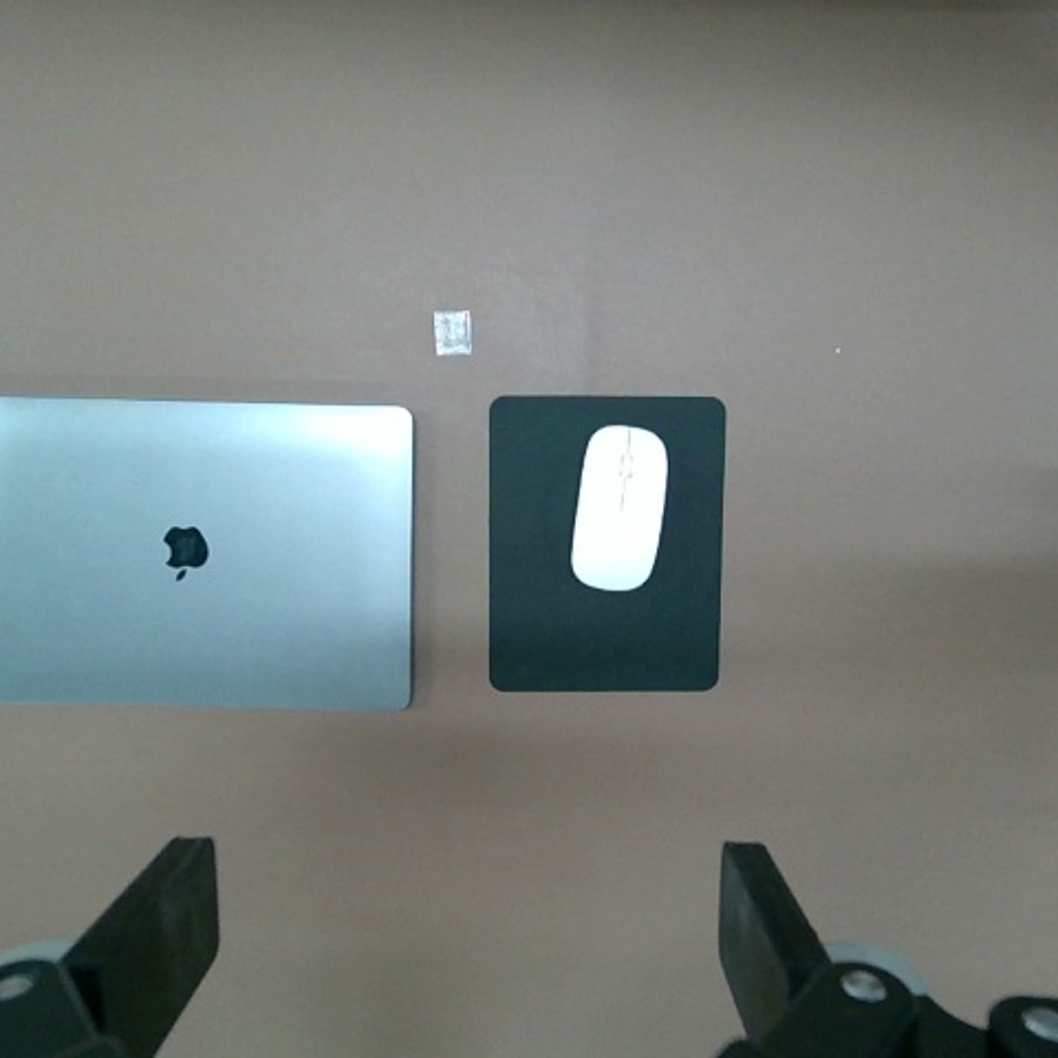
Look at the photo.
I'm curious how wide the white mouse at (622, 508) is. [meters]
Roughly 0.058 m.

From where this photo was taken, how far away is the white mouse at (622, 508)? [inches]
Its depth is about 23.4 in.

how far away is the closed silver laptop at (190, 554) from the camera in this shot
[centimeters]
It's about 58.2 cm away.

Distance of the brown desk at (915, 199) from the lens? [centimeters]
The brown desk at (915, 199) sits about 57.6 cm away.

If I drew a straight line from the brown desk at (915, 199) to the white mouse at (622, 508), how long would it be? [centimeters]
About 28.9 cm.

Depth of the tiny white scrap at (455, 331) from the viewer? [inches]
The tiny white scrap at (455, 331) sits about 22.8 in away.

